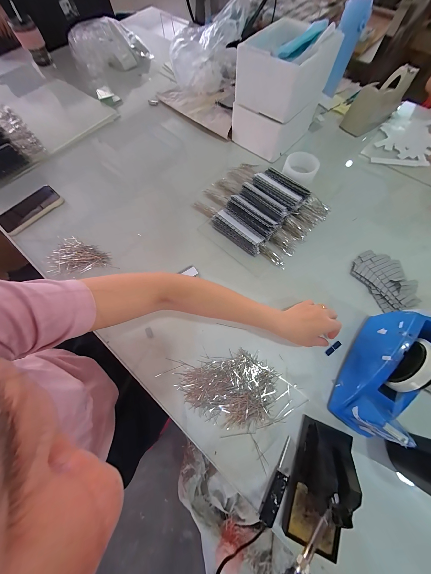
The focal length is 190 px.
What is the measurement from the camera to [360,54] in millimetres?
1100

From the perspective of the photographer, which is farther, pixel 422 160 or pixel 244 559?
pixel 422 160

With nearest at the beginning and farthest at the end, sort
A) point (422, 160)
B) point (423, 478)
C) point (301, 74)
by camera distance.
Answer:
1. point (423, 478)
2. point (301, 74)
3. point (422, 160)

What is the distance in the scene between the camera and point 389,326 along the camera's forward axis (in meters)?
0.34

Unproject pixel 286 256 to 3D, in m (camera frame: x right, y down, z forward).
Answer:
(0.176, -0.074, 0.471)

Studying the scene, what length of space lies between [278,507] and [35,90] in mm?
1639

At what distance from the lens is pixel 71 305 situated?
205 millimetres

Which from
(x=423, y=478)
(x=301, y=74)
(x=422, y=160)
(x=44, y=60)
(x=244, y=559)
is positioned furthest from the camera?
(x=44, y=60)

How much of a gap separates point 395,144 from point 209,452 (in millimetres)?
977

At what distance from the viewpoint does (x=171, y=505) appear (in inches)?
35.50

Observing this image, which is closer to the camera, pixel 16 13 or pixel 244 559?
pixel 244 559

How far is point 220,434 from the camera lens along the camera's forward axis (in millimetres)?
339

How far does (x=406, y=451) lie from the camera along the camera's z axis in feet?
0.97

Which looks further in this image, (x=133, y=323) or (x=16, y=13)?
(x=16, y=13)

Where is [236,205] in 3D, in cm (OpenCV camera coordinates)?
(5.0, -19.7, 46.2)

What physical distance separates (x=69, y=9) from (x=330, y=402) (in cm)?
149.5

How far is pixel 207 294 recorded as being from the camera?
11.26 inches

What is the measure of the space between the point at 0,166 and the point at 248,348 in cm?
81.2

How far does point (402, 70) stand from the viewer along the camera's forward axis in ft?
1.82

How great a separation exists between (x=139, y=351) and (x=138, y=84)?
110.3cm

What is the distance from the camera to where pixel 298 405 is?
0.35 metres

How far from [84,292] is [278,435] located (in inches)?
14.92

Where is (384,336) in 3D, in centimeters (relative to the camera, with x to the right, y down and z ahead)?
(29.5, 8.7, 33.4)
